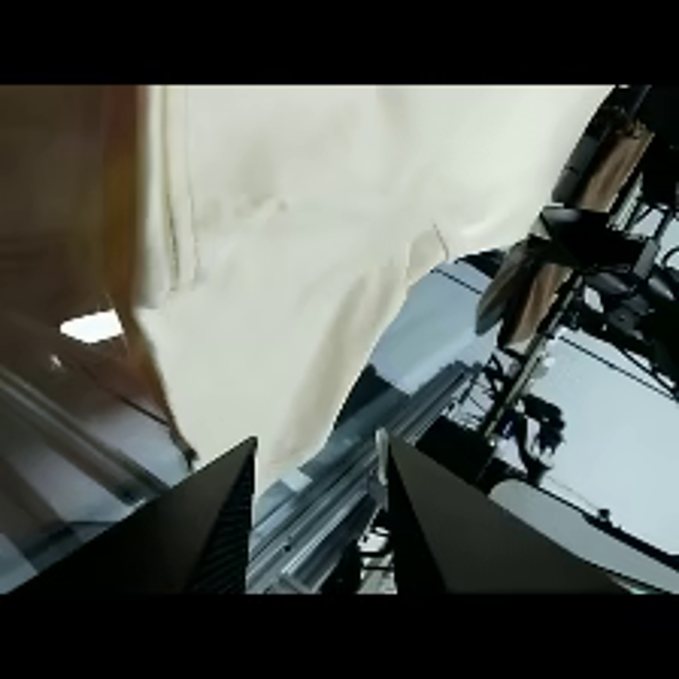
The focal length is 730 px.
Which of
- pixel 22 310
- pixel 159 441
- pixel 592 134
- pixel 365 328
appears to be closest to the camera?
pixel 22 310

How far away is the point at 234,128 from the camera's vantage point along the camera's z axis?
237mm

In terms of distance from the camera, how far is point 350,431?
55.4 cm

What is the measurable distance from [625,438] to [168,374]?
4.738m

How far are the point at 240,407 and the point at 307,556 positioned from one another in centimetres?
30.3

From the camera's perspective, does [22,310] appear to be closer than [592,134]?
Yes

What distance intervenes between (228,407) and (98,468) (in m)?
0.078

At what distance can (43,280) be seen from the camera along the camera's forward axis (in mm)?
200

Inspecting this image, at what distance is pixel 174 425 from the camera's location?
0.297 meters

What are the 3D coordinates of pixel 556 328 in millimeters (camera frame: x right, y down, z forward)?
(866, -78, 2629)

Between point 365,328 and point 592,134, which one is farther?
point 592,134

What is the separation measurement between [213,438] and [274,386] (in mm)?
51

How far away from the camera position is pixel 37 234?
0.629 ft

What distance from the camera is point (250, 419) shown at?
1.167ft

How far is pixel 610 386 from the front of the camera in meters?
4.575

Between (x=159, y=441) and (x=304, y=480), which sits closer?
(x=159, y=441)

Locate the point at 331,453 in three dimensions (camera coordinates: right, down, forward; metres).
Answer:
(0.011, 0.076, 0.535)

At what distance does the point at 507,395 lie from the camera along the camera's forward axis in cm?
278.9

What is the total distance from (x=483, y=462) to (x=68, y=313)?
0.596 metres

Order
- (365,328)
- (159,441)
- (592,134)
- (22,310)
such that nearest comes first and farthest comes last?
(22,310) < (159,441) < (365,328) < (592,134)

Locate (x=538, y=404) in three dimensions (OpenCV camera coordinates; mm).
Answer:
(984, 242, 3232)

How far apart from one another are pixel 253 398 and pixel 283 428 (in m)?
0.062

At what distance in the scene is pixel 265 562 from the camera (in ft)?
1.642
